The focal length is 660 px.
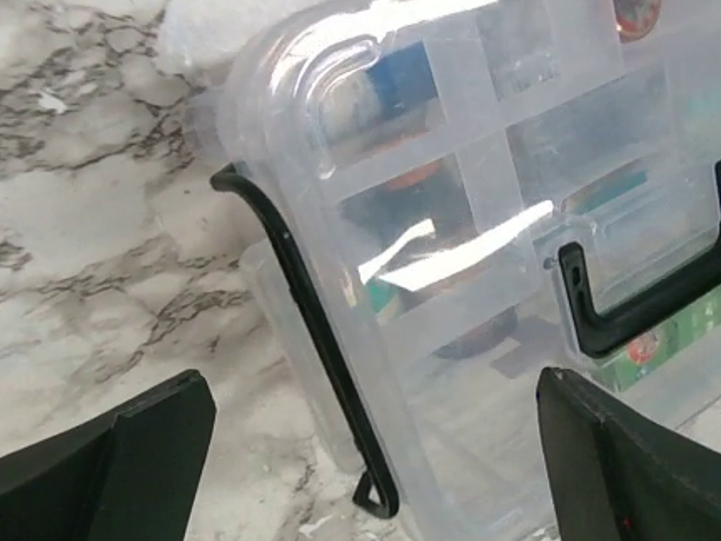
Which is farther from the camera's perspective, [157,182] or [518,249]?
[157,182]

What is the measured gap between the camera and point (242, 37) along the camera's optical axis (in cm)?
26.9

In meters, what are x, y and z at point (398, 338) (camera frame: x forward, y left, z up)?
(0.172, -0.010, -0.018)

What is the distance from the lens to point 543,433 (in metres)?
0.143

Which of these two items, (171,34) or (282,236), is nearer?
(282,236)

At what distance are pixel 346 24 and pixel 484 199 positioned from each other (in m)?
0.056

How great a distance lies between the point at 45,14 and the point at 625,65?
0.648 ft

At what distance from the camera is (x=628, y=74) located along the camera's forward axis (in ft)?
0.611

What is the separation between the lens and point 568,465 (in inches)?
4.72

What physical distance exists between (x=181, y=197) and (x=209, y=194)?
1.1cm

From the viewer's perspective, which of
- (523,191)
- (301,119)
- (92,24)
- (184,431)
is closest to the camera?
(184,431)

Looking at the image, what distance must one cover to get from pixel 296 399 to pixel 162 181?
0.115m

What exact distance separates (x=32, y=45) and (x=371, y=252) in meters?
0.160

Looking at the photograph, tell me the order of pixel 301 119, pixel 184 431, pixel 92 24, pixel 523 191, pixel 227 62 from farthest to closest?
1. pixel 227 62
2. pixel 92 24
3. pixel 523 191
4. pixel 301 119
5. pixel 184 431

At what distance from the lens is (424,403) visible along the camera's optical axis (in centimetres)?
17.9

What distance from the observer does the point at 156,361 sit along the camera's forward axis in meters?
0.279

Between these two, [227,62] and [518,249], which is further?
[227,62]

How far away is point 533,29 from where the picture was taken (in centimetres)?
17.1

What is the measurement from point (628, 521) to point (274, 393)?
23.0 cm

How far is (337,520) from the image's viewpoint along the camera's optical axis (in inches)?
13.01

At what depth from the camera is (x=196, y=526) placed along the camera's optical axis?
300mm

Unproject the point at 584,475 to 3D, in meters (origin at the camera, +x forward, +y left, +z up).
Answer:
(0.108, -0.039, -0.035)

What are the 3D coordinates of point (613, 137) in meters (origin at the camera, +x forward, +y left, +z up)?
(0.188, -0.074, 0.039)
